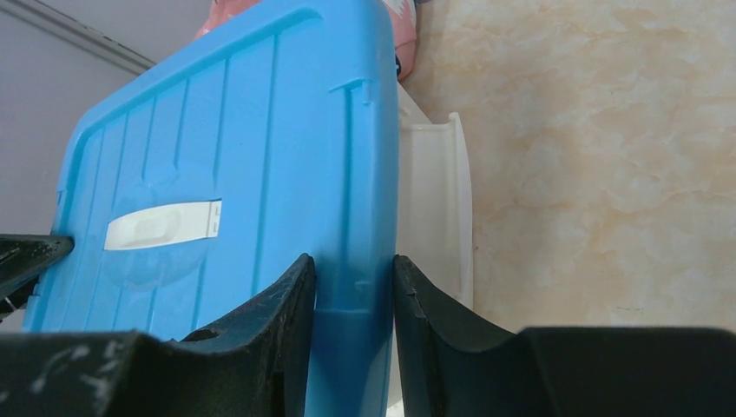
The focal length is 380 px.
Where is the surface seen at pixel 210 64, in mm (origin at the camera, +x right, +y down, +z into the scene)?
(-96, -89, 227)

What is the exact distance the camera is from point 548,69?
0.29 meters

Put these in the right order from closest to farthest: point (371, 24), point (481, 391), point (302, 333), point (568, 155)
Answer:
point (481, 391) < point (302, 333) < point (371, 24) < point (568, 155)

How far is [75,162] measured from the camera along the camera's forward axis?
12.71 inches

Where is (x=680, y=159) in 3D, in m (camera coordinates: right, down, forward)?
(0.197, -0.033, 0.234)

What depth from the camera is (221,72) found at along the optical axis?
0.22 metres

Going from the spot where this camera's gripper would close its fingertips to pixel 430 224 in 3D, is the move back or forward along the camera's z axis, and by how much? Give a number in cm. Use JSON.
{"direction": "forward", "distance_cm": 2.9}

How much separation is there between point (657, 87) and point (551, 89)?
2.63 inches

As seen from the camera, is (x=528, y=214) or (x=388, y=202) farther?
(x=528, y=214)

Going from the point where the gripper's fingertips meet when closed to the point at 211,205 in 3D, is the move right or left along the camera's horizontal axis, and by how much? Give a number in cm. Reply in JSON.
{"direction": "left", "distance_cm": 7.9}

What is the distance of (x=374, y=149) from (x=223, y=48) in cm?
13.3

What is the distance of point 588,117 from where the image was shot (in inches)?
10.62

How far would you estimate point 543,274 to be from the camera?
264mm

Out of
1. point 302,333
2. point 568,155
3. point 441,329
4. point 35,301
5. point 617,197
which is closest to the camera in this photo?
point 441,329

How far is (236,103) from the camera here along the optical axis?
204 millimetres

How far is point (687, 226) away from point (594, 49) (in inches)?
5.62

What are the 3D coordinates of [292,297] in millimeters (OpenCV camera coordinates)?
(-20, 23, 99)

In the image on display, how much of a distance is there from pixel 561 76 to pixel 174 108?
0.28 metres

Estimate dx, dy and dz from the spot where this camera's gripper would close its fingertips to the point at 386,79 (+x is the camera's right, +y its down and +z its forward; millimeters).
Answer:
(11, -74, 3)

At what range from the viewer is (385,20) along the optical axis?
16.2 cm

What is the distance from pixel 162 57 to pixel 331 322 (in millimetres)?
733

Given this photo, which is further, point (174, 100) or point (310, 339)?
point (174, 100)

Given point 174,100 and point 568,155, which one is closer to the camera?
point 174,100

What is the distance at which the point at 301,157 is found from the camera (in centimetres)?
16.8

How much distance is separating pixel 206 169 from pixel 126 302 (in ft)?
0.33

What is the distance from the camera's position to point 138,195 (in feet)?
0.81

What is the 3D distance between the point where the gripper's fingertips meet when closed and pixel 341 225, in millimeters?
19
